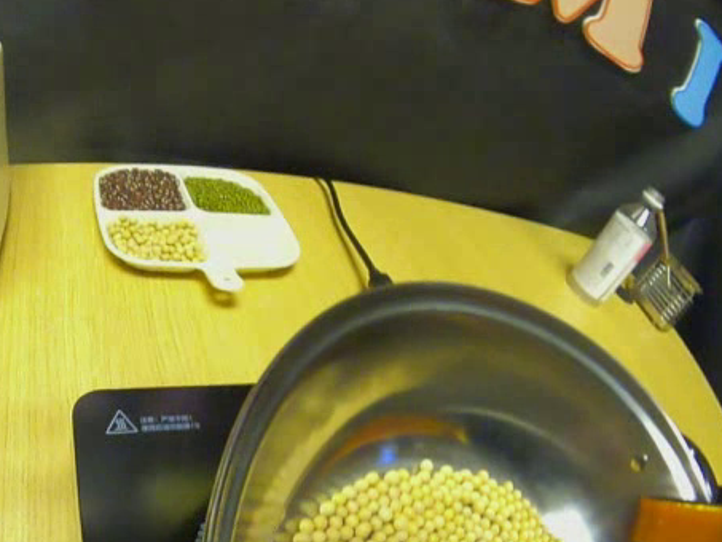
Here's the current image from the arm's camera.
1. Which of the divided tray @ (195, 217) or the cooktop @ (147, 479) is the shorter distance from the camera?
cooktop
2. For pixel (423, 384) and pixel (196, 439), which is farther from the camera?
pixel (423, 384)
3. At what distance from the camera does pixel (357, 136) appear (millimeters)? Digits only.
556
4. Range to pixel (464, 525) (millimeters)? Digits only.
213
5. For pixel (37, 134) and pixel (493, 136), which is farther from the camera?
pixel (493, 136)
